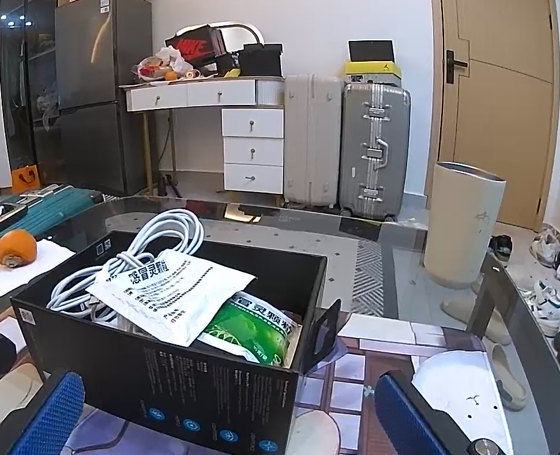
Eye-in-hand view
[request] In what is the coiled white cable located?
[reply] In the open black box.
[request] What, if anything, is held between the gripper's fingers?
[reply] The gripper is not holding anything.
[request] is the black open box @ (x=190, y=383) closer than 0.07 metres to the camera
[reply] Nope.
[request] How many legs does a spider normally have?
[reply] Eight legs.
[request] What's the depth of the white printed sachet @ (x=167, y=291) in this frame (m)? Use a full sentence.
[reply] The picture puts the white printed sachet @ (x=167, y=291) at a depth of 0.188 metres.
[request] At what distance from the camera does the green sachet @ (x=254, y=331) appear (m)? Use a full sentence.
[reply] Along the camera's viewing axis, the green sachet @ (x=254, y=331) is 0.186 metres out.
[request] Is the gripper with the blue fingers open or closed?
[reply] It is open.
